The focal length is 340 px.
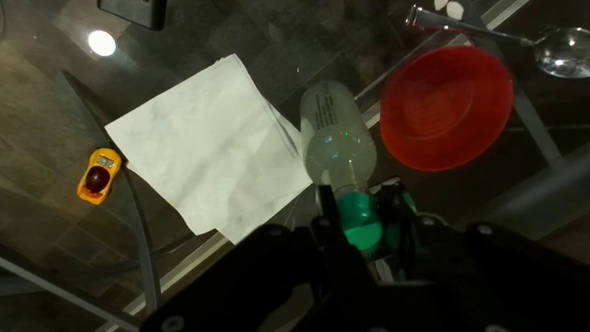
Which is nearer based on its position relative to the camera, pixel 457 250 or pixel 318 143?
pixel 457 250

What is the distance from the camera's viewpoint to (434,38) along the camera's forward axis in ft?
1.03

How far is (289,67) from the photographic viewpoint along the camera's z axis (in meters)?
1.01

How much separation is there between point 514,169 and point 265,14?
0.77 m

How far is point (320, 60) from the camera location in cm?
100.8

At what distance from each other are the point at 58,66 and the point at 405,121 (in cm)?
106.8

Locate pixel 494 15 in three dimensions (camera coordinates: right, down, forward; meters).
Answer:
(0.181, -0.140, 0.310)

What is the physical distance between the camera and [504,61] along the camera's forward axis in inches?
13.17

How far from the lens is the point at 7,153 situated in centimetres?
113.6

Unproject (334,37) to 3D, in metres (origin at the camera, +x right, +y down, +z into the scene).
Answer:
(0.108, -0.379, 0.980)

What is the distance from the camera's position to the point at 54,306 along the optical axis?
58.60 inches

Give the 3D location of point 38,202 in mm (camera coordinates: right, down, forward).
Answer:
(-950, 125, 1244)

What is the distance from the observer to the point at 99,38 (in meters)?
0.96

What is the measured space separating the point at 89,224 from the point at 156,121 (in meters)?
1.19

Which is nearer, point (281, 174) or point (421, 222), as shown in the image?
point (421, 222)

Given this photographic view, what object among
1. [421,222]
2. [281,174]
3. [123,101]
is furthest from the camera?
[123,101]

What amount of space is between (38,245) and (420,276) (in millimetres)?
1658

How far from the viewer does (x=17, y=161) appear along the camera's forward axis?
1.15 meters

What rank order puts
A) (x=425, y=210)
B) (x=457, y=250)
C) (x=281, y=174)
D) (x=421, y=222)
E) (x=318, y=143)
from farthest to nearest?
1. (x=425, y=210)
2. (x=281, y=174)
3. (x=318, y=143)
4. (x=421, y=222)
5. (x=457, y=250)

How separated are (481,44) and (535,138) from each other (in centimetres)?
14.8

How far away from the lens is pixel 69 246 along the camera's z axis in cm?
135.4

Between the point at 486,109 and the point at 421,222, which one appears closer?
the point at 421,222

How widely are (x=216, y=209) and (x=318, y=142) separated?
234 millimetres
